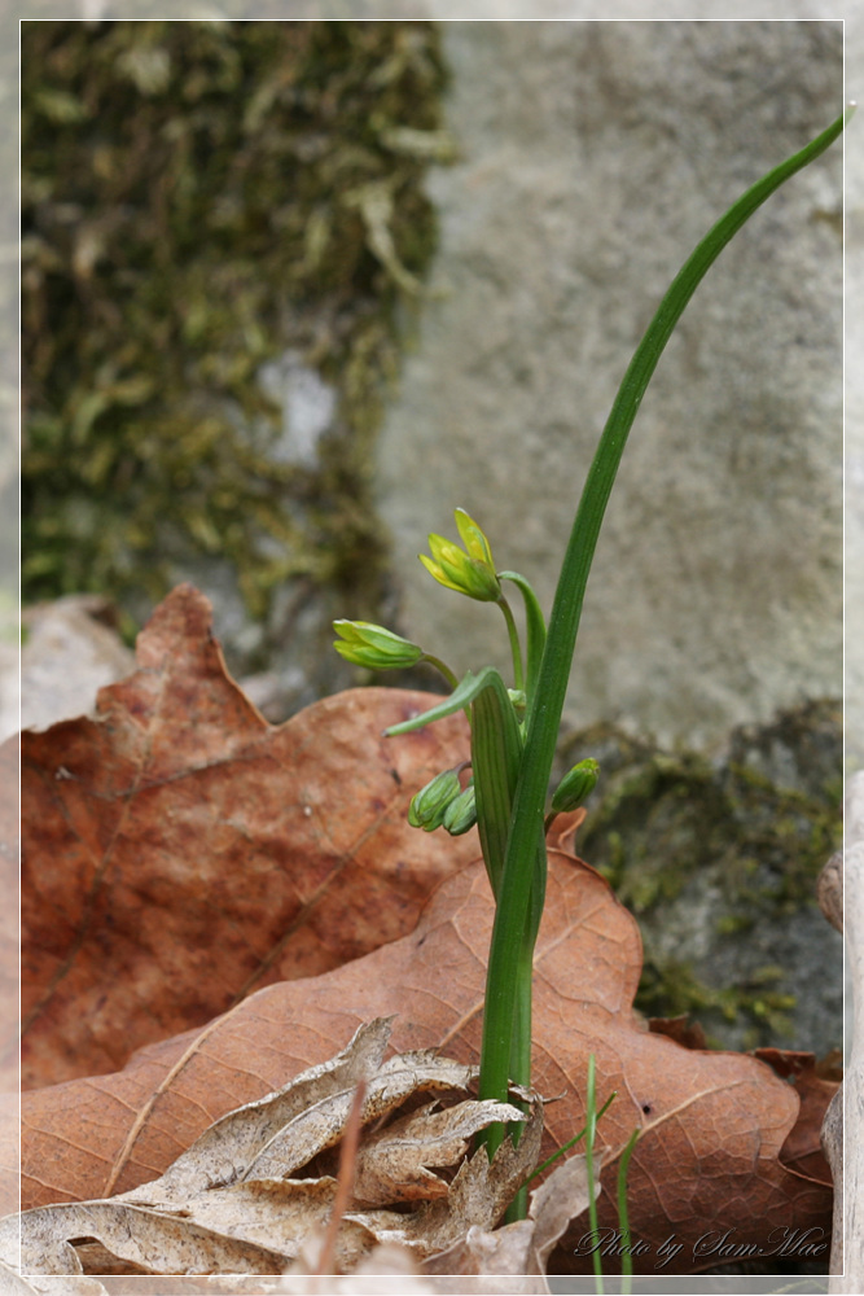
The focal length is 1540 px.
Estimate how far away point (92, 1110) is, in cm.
20.3
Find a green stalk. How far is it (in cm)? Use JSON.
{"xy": [565, 629], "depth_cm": 17.6}
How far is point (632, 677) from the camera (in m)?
0.295
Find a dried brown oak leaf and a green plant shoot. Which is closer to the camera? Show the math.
Dried brown oak leaf: at (443, 1011), depth ≈ 20.6 cm
Green plant shoot: at (538, 690), depth ≈ 17.8 cm
Compare the depths: 17.8 < 20.6
Closer: green plant shoot
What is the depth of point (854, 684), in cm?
27.3
